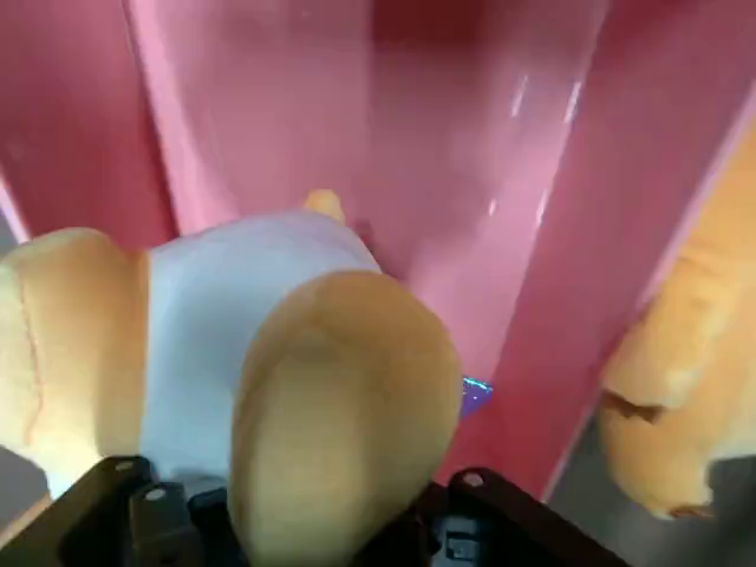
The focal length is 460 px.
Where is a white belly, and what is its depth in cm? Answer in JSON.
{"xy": [219, 280], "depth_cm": 11.5}
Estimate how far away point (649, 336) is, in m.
0.179
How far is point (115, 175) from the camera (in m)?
0.205
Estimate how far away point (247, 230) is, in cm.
12.8
